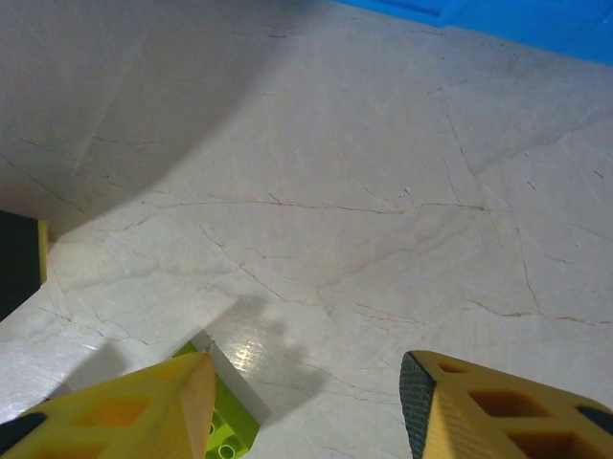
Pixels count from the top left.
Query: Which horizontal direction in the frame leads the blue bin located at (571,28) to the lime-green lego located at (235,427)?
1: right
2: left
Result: 2
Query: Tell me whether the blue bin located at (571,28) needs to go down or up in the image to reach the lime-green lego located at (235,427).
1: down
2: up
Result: 1
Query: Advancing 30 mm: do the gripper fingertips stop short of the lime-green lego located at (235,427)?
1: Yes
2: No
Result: 1
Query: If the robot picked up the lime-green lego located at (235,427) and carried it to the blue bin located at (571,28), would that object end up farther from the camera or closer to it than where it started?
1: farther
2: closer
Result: 2
